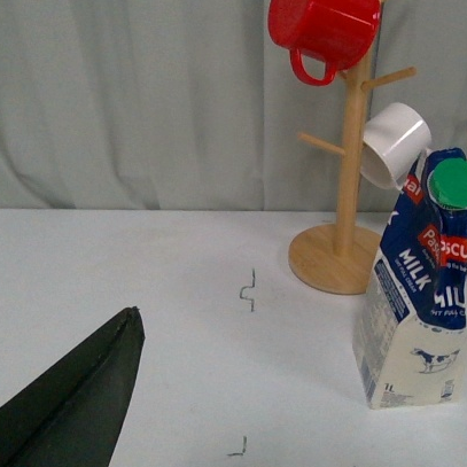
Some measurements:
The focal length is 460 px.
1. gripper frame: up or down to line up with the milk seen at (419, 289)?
down
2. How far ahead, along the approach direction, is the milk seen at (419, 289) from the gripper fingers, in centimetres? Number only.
17.6
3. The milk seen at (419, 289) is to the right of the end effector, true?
Yes
